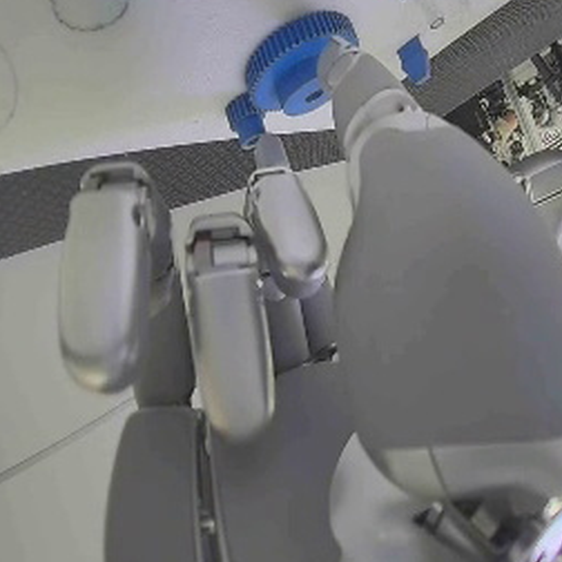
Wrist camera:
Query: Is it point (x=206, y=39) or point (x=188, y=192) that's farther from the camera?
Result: It's point (x=188, y=192).
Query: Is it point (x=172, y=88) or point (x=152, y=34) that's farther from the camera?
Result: It's point (x=172, y=88).
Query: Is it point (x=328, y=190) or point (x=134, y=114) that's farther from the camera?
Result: It's point (x=328, y=190).
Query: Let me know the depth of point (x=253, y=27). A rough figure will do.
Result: About 10 centimeters.
